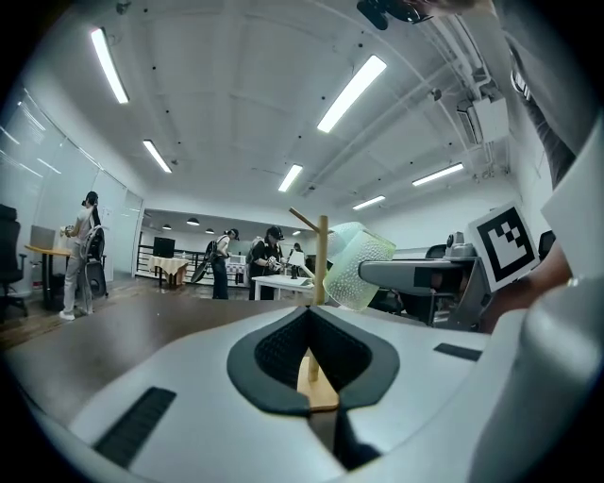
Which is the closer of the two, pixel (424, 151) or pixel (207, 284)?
Pixel (424, 151)
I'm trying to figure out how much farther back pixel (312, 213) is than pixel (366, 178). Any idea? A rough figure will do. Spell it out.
One hundred fifty centimetres
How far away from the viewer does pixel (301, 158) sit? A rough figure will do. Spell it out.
Three hundred forty-five centimetres
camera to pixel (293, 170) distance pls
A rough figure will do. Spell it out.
Two hundred seventy-six centimetres
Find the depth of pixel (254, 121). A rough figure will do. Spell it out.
Two hundred thirty-seven centimetres
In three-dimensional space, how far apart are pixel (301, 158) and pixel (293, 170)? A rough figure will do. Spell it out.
One hundred centimetres
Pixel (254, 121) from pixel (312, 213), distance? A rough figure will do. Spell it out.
Three hundred sixty-five centimetres
